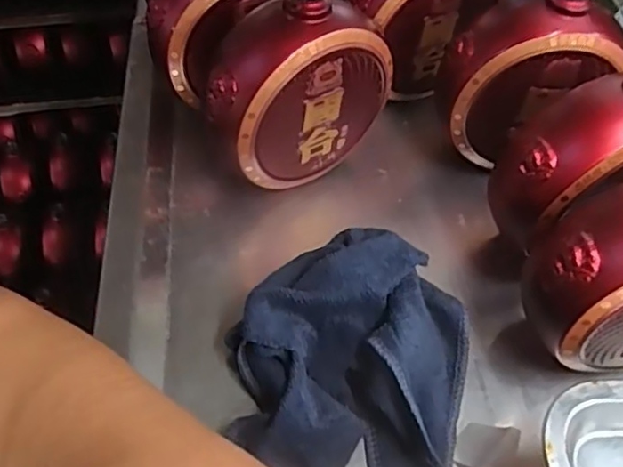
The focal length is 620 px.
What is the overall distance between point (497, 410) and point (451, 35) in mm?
288

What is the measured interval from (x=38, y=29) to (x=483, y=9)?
2.727 feet

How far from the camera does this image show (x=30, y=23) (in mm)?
997

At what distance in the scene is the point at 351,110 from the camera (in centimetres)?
44.3

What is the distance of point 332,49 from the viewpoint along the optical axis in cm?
38.8

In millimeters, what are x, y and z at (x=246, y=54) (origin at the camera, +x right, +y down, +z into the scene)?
(-43, -118, 404)

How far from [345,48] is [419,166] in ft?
0.49

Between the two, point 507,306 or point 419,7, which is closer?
point 507,306

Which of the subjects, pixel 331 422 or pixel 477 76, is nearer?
pixel 331 422

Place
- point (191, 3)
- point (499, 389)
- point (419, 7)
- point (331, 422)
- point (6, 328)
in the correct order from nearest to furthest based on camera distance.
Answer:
point (6, 328)
point (331, 422)
point (499, 389)
point (191, 3)
point (419, 7)

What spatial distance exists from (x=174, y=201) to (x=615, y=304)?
300 millimetres

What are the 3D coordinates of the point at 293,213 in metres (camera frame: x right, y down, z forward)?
(-0.014, -0.016, 0.485)

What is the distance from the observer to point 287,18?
0.39 metres

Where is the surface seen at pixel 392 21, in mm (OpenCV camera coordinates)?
(63, -164, 474)

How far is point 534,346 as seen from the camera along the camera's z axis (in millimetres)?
409

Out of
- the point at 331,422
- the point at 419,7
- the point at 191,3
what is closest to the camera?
the point at 331,422

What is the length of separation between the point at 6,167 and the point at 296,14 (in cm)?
86.2

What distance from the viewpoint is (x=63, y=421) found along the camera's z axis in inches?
8.95

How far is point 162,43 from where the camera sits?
46.7 centimetres

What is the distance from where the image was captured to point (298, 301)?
360 millimetres

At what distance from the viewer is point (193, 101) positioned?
0.49 meters

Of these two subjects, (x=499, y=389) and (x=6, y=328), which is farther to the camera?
(x=499, y=389)

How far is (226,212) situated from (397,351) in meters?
0.19
